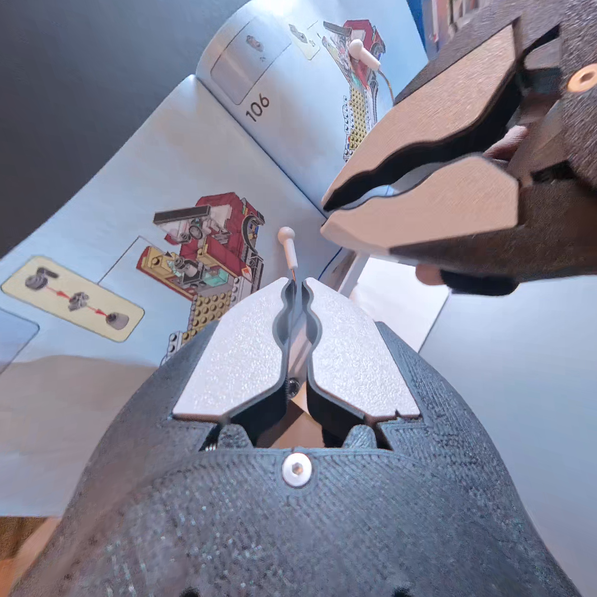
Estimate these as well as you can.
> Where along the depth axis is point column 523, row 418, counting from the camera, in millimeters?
209 millimeters
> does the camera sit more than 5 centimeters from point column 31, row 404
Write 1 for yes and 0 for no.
1
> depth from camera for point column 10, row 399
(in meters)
0.093 meters
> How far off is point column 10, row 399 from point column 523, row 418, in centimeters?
32.3 centimeters
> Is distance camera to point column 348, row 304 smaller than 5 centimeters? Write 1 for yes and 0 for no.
0
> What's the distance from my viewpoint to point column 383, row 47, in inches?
6.2 inches
